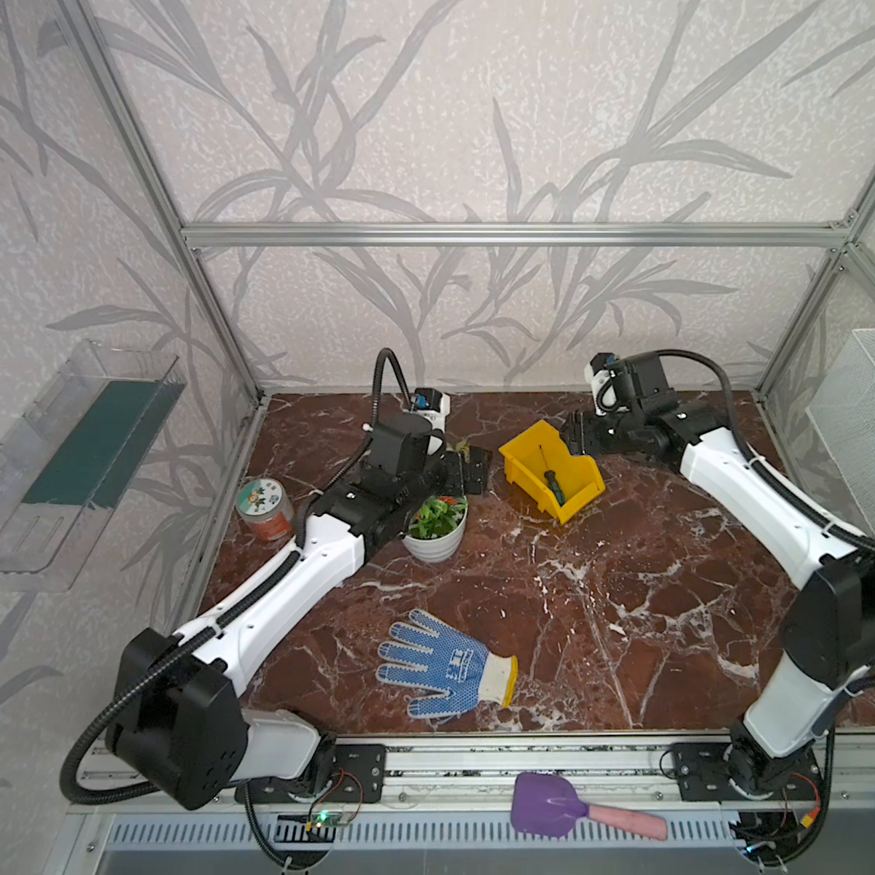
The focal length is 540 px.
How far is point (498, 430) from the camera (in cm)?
116.9
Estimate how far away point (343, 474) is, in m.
0.63
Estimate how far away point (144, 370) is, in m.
0.89
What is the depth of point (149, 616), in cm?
90.5
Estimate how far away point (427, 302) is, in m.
1.10
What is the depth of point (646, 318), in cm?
113.9
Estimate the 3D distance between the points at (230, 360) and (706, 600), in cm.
104.6
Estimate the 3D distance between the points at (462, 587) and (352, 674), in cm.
22.4
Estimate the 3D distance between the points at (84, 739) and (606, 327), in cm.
105.0
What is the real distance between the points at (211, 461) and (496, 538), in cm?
61.6
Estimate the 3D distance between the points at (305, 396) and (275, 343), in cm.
13.2
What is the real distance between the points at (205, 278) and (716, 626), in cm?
111.0
